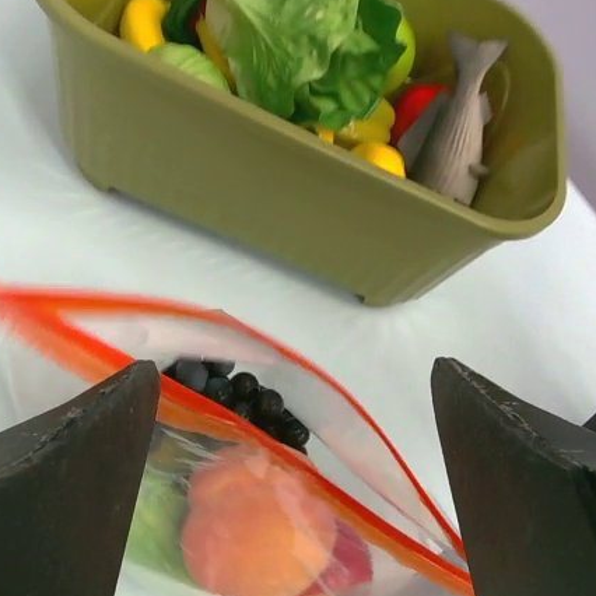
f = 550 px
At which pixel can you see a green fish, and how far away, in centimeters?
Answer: Can't see any green fish
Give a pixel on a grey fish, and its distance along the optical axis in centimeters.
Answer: <459, 108>, 49.1cm
